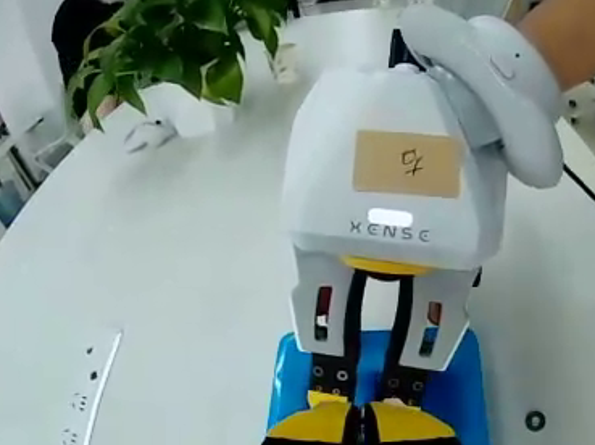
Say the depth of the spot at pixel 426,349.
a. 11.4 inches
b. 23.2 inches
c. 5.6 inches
c
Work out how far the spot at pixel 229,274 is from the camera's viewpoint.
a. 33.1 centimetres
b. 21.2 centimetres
a
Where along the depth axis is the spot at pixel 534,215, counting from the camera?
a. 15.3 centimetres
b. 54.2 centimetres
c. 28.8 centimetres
c
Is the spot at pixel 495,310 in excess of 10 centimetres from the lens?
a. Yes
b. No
a
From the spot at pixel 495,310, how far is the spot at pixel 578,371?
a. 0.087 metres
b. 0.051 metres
a
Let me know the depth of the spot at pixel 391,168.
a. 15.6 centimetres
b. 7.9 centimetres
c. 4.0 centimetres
b
